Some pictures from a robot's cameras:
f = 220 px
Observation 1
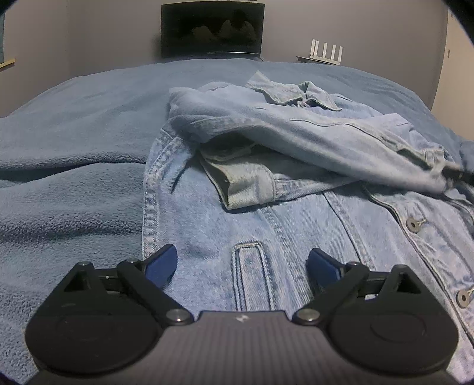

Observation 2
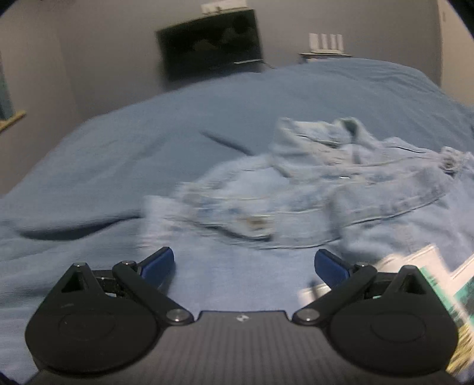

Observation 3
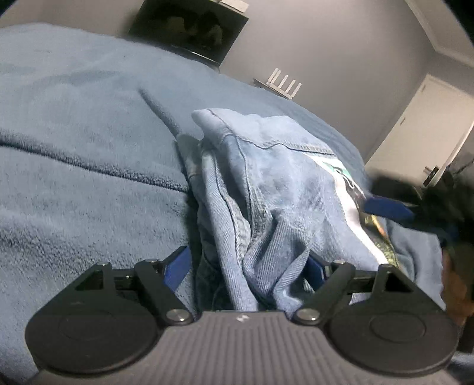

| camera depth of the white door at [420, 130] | 1822 mm |
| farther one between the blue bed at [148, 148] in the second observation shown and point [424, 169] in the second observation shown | the blue bed at [148, 148] in the second observation shown |
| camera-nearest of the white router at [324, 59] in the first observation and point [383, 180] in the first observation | point [383, 180] in the first observation |
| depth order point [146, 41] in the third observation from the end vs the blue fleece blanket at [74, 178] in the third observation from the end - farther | point [146, 41] in the third observation from the end |
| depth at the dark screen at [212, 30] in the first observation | 1261 mm |
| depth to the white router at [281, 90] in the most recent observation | 1752 mm |
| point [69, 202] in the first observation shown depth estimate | 140 mm |
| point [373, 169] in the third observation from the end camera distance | 192 mm |
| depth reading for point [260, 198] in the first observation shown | 175 mm |
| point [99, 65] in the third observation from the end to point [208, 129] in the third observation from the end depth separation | 1157 mm |
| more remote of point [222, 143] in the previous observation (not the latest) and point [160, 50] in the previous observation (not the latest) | point [160, 50] in the previous observation (not the latest) |
